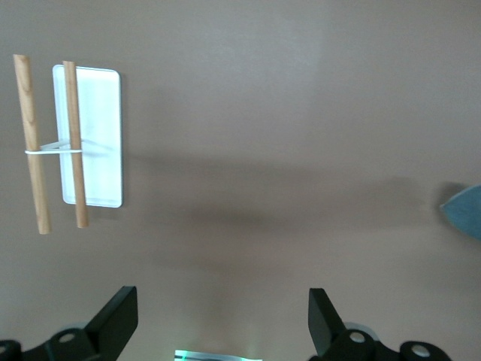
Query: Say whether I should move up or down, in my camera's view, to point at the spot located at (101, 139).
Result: Up.
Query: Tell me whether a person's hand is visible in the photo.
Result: No, none is visible.
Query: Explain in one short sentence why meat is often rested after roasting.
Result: Resting helps the meat keep its juices when it is sliced.
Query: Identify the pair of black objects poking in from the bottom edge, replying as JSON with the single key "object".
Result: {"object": "gripper fingers"}
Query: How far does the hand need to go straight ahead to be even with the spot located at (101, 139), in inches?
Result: Around 13.5 inches.
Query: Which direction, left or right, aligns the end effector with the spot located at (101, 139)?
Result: Left.
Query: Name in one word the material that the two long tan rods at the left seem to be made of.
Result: Wood
